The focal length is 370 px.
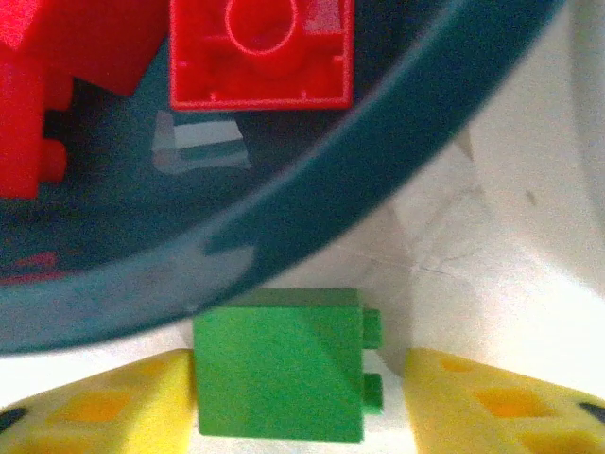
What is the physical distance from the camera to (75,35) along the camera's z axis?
0.066 metres

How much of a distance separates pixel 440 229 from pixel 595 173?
0.034 m

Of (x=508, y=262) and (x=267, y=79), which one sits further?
(x=508, y=262)

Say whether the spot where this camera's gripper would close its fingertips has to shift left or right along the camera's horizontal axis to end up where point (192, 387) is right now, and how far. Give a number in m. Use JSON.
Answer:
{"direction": "left", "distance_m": 0.026}

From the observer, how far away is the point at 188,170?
0.293 ft

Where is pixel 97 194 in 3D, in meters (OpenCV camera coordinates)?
(-0.049, -0.008, 0.091)

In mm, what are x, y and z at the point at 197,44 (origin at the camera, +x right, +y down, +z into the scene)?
(-18, -32, 65)

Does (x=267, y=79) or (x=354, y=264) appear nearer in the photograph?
(x=267, y=79)

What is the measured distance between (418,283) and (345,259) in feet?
0.062

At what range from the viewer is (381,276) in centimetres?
9.3

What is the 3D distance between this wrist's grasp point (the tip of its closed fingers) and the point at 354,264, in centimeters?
3.0

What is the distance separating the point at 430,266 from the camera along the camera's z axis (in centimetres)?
9.1

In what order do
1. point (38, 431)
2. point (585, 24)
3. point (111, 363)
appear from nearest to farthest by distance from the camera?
1. point (38, 431)
2. point (585, 24)
3. point (111, 363)

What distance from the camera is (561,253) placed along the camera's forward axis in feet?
0.283

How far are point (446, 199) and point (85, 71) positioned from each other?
0.083 metres

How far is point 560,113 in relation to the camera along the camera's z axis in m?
0.079

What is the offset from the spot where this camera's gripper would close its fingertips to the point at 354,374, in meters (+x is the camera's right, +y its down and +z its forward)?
(0.012, -0.004, -0.013)

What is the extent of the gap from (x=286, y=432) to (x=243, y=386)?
14mm

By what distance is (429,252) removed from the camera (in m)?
0.091

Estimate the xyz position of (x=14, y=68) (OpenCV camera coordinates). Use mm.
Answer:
(-49, -28, 64)

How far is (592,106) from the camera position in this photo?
0.079 m

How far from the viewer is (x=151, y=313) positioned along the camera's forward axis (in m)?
0.029

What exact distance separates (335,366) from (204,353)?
0.030 metres

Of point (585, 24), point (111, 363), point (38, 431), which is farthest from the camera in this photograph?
point (111, 363)

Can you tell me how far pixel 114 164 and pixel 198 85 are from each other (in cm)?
3.8
